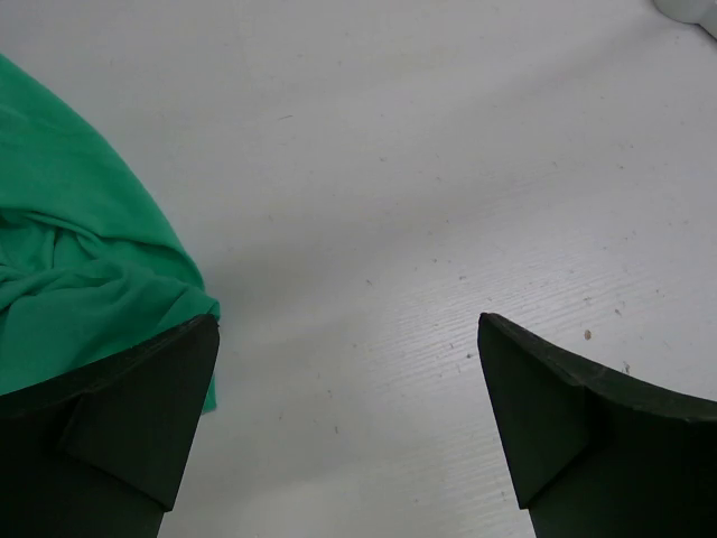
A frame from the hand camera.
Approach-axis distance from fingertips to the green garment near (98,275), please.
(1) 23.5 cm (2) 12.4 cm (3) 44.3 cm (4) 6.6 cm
(4) 6.6 cm

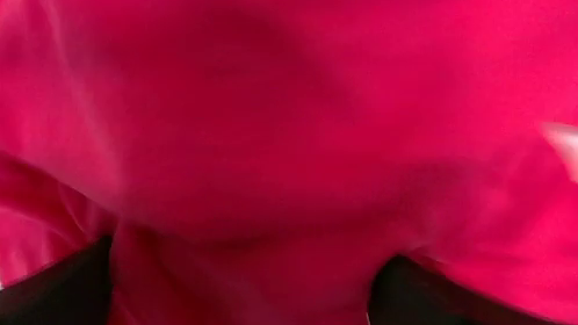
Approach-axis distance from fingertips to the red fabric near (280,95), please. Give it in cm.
0.7 cm.

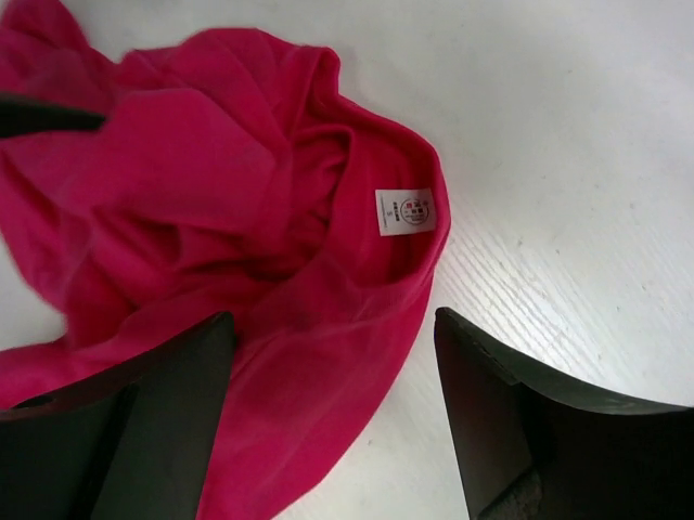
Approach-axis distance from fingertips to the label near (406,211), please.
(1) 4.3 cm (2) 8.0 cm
(2) 8.0 cm

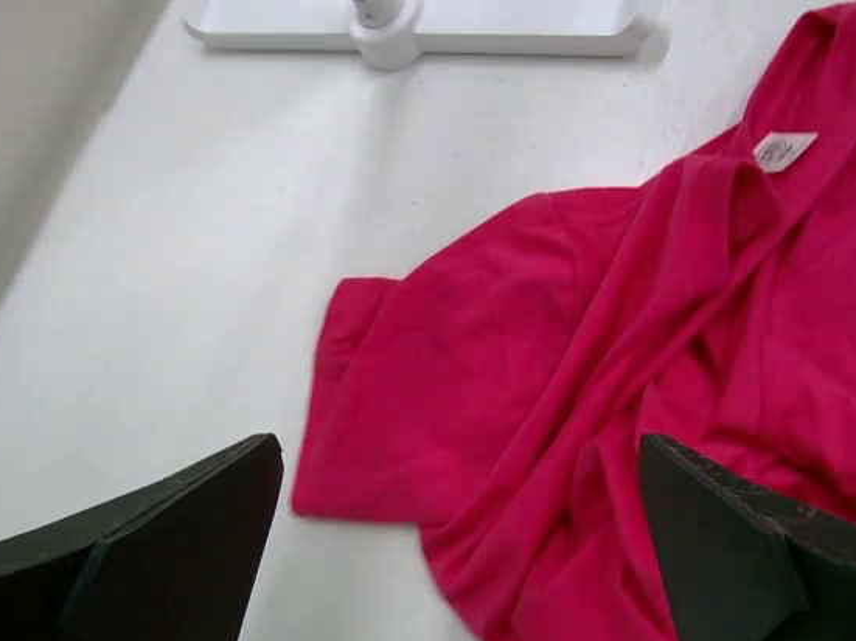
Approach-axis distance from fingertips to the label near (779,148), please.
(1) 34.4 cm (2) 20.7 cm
(2) 20.7 cm

